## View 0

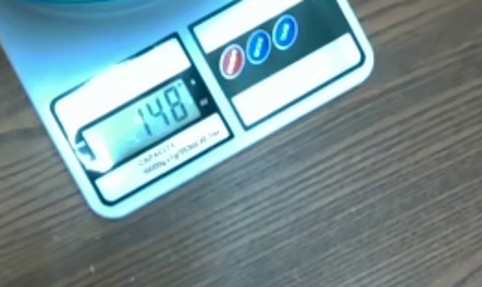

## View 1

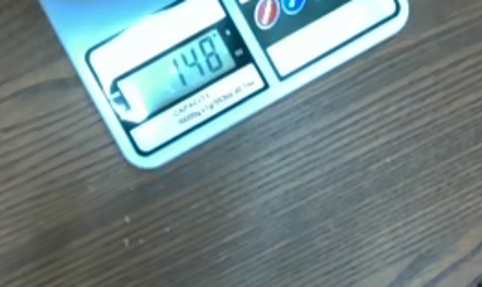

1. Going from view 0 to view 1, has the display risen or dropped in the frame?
risen
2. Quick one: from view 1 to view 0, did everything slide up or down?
down
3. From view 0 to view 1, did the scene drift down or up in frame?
up
